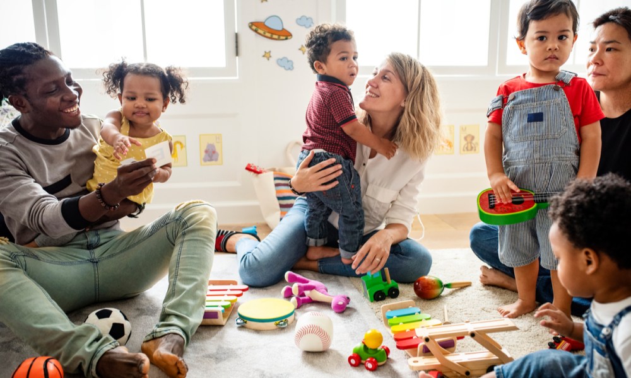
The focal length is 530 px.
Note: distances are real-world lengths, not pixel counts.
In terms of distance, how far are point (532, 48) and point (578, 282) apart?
889 millimetres

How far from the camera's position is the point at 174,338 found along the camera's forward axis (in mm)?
1376

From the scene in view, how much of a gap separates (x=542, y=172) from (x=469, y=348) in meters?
0.58

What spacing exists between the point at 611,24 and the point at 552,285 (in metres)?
0.86

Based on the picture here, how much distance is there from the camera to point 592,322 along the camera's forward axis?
3.38ft

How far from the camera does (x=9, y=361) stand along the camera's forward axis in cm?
145

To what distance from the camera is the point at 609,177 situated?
42.2 inches

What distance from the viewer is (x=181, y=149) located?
9.90ft

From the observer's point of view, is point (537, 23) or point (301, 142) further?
point (301, 142)

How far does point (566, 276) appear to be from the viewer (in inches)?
41.4

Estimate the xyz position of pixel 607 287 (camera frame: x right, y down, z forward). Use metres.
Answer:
(0.56, 0.19, 1.00)

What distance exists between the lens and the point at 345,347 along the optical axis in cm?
152

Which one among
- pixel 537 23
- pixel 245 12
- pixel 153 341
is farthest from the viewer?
pixel 245 12

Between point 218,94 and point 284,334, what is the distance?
175 centimetres

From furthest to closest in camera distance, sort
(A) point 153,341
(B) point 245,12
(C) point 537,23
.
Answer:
(B) point 245,12 → (C) point 537,23 → (A) point 153,341

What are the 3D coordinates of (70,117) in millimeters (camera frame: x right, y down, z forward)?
(-736, -216, 1590)

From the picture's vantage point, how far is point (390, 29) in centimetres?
316

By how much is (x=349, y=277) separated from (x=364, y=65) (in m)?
1.52

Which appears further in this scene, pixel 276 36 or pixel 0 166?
pixel 276 36

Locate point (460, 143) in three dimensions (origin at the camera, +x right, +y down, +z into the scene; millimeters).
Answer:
(901, -283, 3271)

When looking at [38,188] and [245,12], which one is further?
[245,12]

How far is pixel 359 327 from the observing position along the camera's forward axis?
1646mm

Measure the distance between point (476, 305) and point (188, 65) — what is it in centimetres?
208
